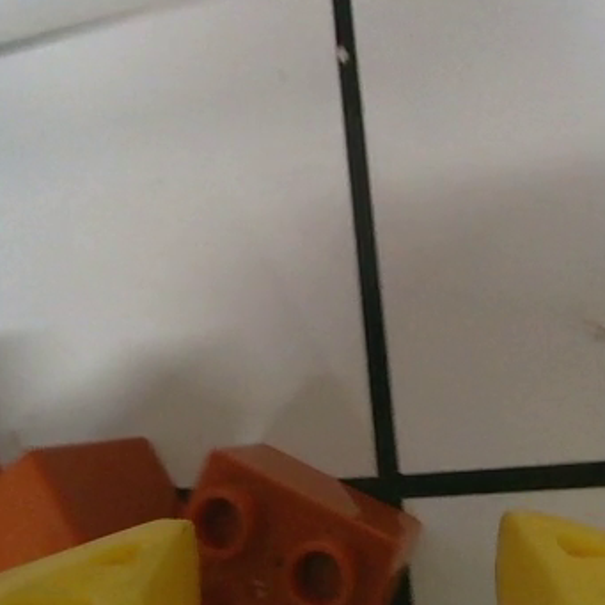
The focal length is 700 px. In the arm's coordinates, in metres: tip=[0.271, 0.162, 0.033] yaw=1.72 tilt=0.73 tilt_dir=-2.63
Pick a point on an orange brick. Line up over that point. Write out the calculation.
Orange brick: pixel (295, 573)
Spot straight below the gripper: (350, 552)
Gap right in the image ≈ -0.007 m
Gap up in the image ≈ -0.002 m
Image right, in the arm's axes = (cos(yaw), sin(yaw)) = (cos(1.72), sin(1.72)) = (-0.149, 0.989)
Image up, in the arm's axes = (-sin(yaw), cos(yaw)) = (-0.989, -0.149)
Move = gap right × image right + gap up × image up = -0.007 × (-0.149, 0.989) + (-0.002) × (-0.989, -0.149) = (0.003, -0.007) m
Goal = tip + move = (0.271, 0.162) + (0.003, -0.007) = (0.274, 0.155) m
Length of the move = √(0.003² + (-0.007)²) = 0.008 m
Lined up before the move (within 0.02 m)? 0.008 < 0.02, so yes
